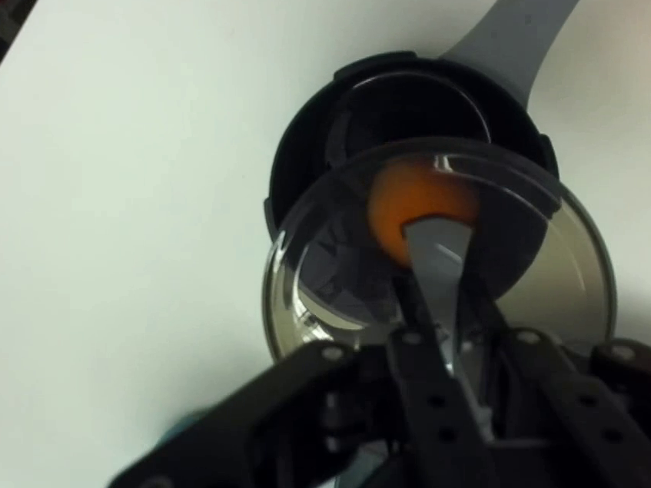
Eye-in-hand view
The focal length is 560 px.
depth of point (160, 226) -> It's roughly 33.9 cm from the lens.
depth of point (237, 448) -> It's roughly 9.3 cm from the lens.
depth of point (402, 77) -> It's roughly 21.8 cm from the lens.
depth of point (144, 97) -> It's roughly 31.0 cm from the lens.
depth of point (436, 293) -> It's roughly 16.4 cm from the lens.
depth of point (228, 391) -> It's roughly 37.8 cm from the lens.
